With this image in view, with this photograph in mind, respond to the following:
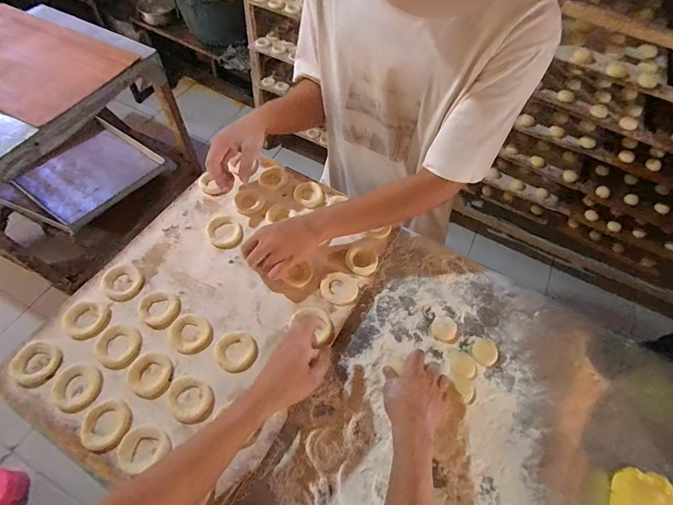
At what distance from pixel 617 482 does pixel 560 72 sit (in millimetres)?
1206

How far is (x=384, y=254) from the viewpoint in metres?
0.708

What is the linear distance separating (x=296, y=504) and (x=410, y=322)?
13.13 inches

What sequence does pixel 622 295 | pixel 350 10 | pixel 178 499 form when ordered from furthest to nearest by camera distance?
pixel 622 295 → pixel 350 10 → pixel 178 499

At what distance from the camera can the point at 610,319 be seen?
165.1 centimetres

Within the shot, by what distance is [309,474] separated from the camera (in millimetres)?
527

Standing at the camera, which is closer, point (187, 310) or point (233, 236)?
point (187, 310)

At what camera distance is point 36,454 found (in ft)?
4.415

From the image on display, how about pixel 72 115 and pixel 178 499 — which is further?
pixel 72 115

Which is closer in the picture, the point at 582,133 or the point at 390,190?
the point at 390,190

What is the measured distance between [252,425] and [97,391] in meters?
0.281

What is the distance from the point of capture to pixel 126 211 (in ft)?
5.315

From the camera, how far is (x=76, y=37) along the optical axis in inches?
50.97

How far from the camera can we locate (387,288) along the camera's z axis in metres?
0.693

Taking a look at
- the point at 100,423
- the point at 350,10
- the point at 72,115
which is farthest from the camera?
the point at 72,115

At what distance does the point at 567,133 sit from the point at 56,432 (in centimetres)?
159.9

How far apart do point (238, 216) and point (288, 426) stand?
1.300ft

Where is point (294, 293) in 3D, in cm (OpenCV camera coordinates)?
(-7.4, 7.2, 63.4)

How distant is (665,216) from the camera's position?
135.8 cm

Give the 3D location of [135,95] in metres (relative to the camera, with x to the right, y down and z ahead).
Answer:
(-1.265, -0.987, 2.269)

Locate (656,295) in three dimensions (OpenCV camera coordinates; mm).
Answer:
(1312, 176, 1479)

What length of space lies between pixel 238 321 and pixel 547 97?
1217mm

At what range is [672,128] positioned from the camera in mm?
1179
